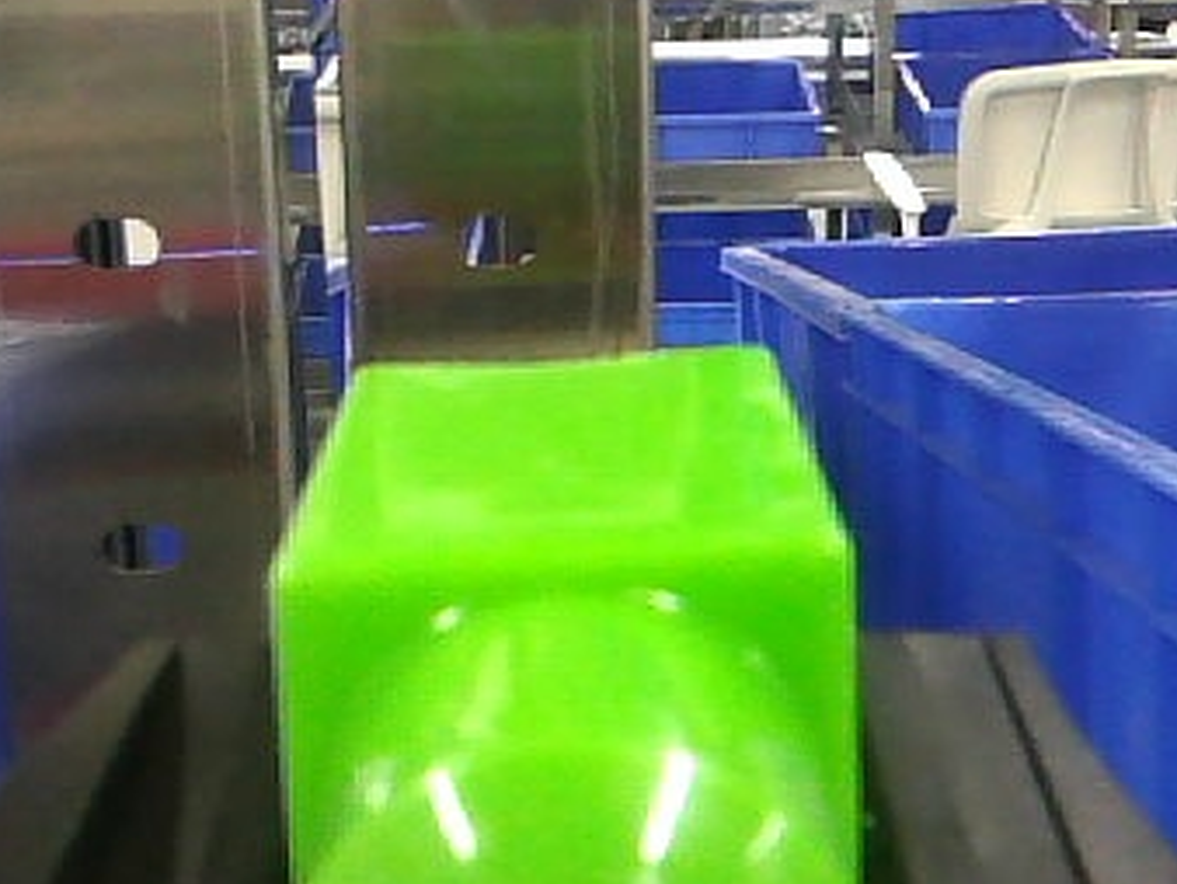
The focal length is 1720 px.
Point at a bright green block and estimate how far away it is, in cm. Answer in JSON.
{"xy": [565, 582], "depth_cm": 9.2}
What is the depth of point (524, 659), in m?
0.089
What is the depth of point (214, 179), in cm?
25.6
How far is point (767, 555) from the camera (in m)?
0.093
